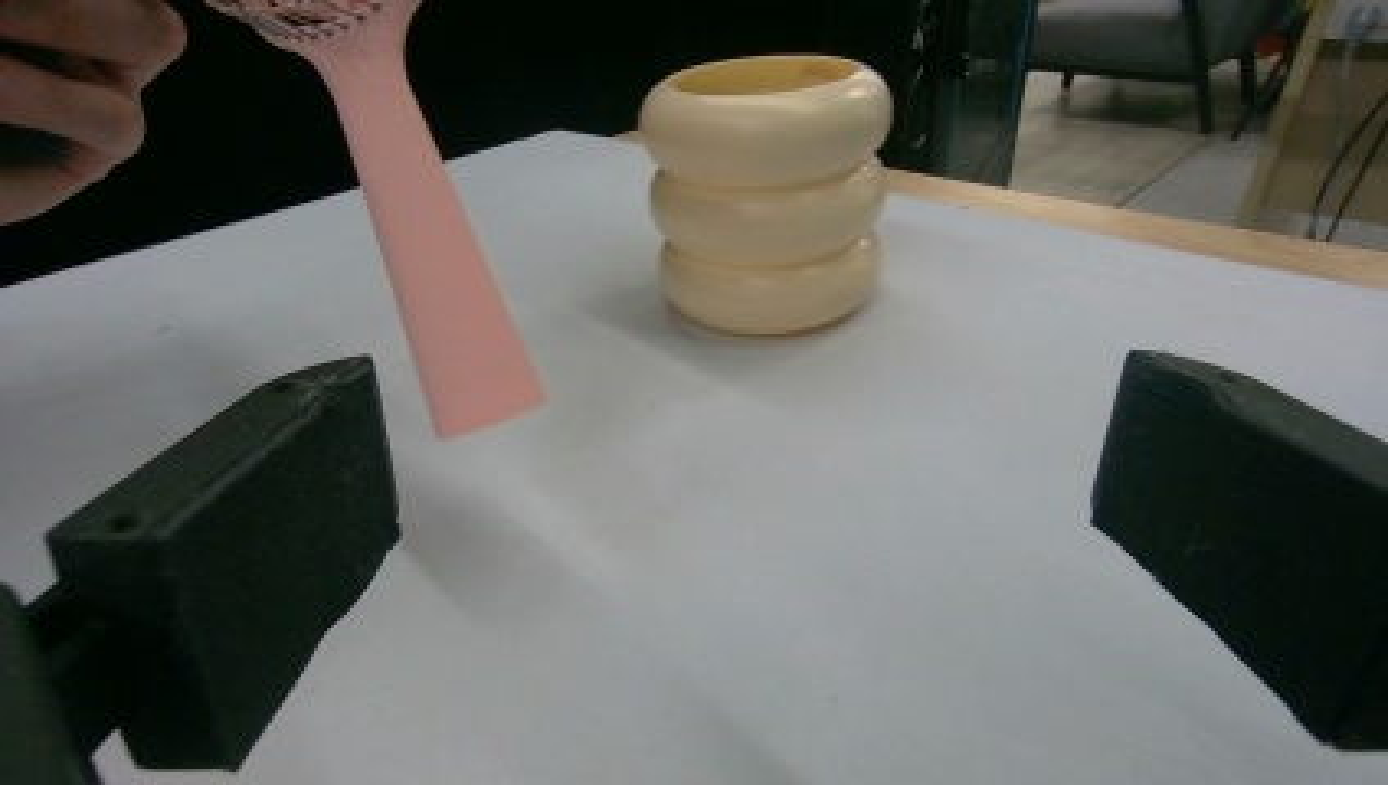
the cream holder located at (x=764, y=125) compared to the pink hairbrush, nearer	the pink hairbrush
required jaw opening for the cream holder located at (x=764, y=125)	4 in
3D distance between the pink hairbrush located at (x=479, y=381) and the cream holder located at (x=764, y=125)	6 in
